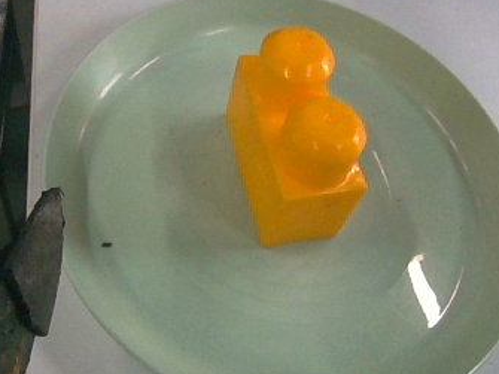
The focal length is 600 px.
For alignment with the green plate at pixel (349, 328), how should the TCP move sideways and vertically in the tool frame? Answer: 3 cm to the right and 10 cm down
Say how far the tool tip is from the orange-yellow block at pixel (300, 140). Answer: 9 cm
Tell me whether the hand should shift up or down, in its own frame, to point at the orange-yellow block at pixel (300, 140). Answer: Down
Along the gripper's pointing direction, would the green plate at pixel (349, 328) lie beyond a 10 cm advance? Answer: No
